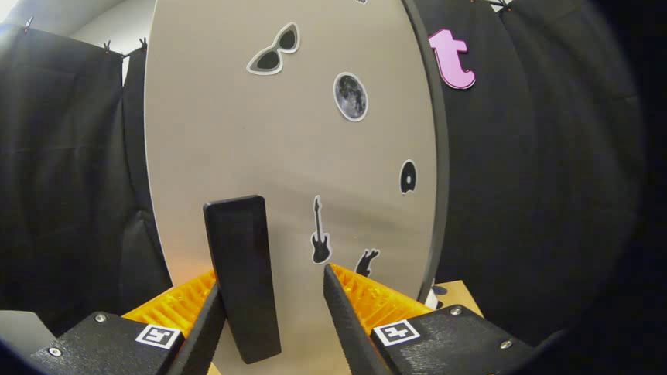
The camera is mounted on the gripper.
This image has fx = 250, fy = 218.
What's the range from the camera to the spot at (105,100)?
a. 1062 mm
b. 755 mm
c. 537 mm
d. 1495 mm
b.
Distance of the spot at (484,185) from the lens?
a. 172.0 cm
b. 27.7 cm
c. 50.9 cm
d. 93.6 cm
d.
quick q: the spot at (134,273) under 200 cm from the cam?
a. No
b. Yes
b.
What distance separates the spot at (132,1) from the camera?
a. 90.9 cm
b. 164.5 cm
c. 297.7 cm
a.
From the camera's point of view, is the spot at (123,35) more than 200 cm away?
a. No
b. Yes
a.
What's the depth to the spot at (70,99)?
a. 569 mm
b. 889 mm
a.
